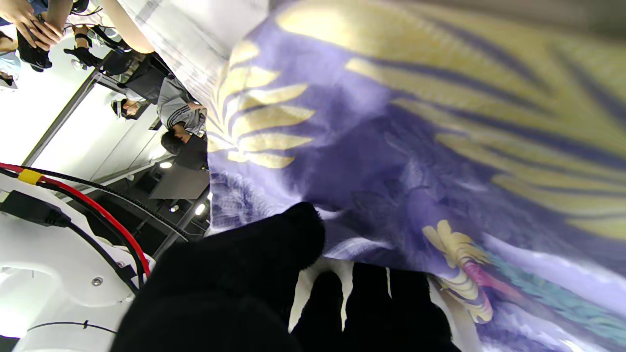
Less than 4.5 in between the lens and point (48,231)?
nope
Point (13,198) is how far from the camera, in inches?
7.7 in
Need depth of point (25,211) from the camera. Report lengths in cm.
19.5 cm
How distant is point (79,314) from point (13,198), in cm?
10.2 cm
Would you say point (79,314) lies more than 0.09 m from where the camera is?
yep
